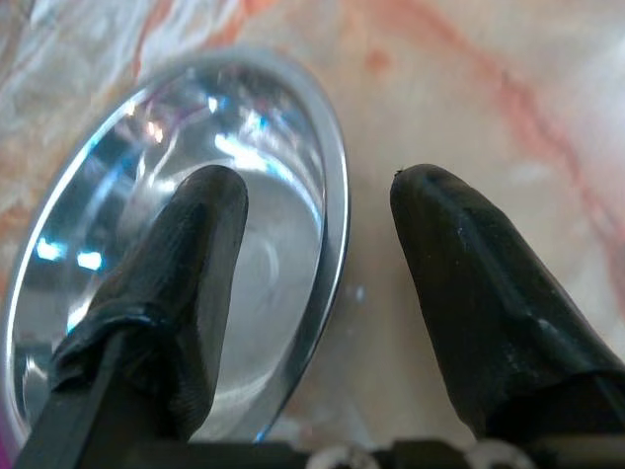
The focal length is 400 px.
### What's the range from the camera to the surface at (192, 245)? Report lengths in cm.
approximately 6.2 centimeters

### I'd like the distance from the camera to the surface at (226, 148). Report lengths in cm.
approximately 15.9 centimeters

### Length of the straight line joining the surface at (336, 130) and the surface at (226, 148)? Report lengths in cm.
approximately 6.9 centimeters

